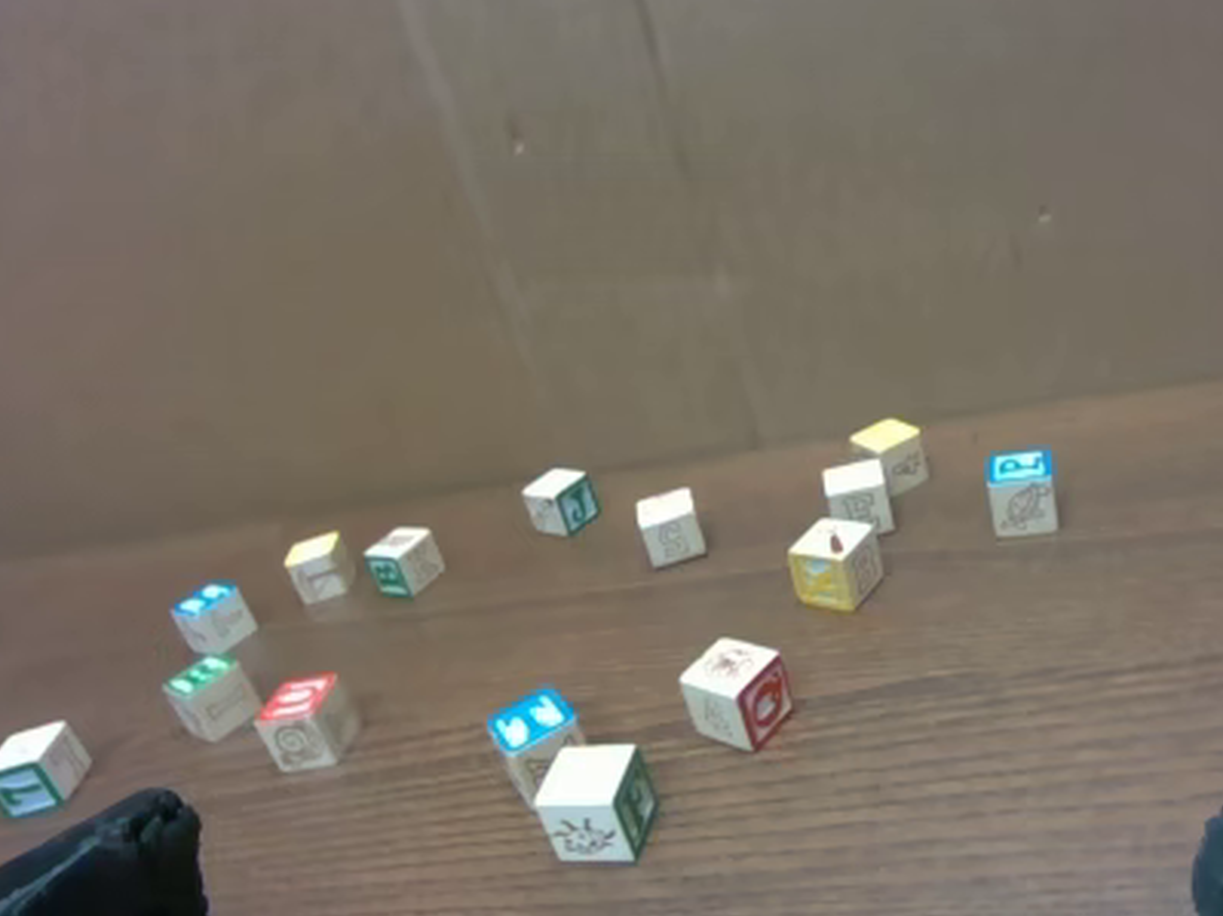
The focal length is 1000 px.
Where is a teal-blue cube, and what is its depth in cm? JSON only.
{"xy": [531, 724], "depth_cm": 39.0}
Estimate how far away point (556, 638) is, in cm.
50.5
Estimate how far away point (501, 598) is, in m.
0.560
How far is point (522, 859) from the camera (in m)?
0.368
